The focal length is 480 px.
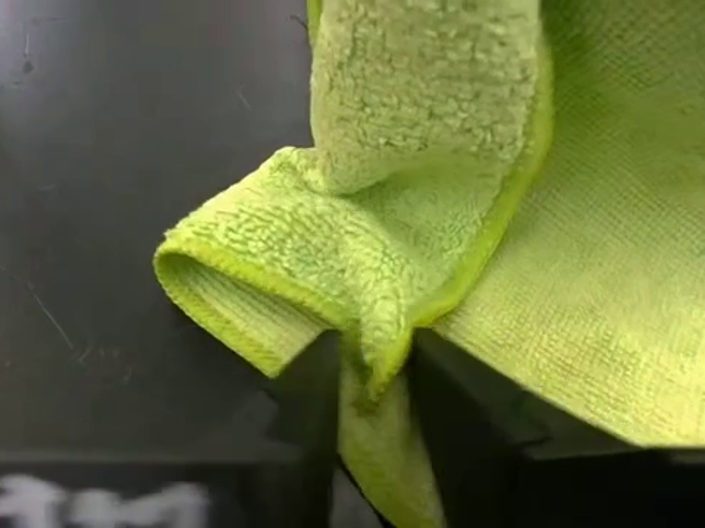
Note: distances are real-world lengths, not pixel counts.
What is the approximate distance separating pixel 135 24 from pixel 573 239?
183mm

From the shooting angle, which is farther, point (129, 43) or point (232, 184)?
point (129, 43)

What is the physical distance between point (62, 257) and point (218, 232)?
0.163 feet

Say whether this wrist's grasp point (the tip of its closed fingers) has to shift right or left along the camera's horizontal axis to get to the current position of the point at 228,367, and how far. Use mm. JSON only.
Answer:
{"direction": "left", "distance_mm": 33}

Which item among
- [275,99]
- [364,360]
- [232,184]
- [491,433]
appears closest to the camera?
[491,433]

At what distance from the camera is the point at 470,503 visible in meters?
0.073

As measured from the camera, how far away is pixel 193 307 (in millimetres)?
109

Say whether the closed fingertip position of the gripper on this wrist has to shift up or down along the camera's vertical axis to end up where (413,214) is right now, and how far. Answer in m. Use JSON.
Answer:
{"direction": "up", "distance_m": 0.031}

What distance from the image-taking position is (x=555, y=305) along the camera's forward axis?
112 mm

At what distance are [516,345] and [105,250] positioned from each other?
0.347 feet

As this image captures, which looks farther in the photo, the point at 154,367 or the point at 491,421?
the point at 154,367

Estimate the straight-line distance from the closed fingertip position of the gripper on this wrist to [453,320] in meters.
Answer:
0.019

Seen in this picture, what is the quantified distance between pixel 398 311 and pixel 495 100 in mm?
46

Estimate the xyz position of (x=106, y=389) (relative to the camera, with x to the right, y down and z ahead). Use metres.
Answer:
(-0.054, 0.028, 0.102)

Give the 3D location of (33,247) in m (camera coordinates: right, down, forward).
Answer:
(-0.085, -0.004, 0.121)

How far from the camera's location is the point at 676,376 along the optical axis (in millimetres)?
102

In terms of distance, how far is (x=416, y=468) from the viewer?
0.095 m

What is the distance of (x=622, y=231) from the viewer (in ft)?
0.387

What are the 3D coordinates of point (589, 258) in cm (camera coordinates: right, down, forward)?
(5.7, -0.1, 11.7)

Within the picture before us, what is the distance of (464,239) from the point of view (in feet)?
0.364

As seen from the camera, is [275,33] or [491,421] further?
[275,33]

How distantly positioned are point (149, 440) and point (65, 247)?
0.059 metres

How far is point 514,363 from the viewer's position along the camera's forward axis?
0.108 m

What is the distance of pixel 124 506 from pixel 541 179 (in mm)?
118

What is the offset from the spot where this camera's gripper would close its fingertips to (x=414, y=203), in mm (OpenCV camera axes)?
(10, -34, 4)

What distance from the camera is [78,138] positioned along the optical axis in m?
0.146

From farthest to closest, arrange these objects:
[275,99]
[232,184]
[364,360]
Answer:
[275,99] > [232,184] > [364,360]
